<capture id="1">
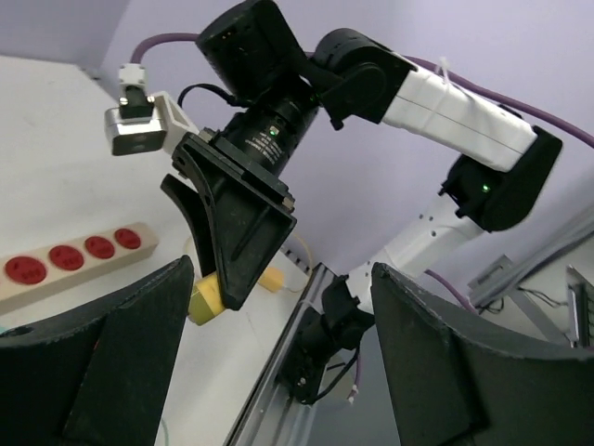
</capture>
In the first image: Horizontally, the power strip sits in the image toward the left.
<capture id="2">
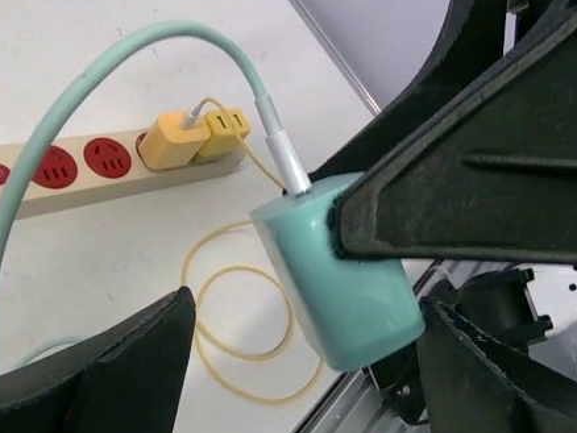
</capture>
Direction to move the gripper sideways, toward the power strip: left.
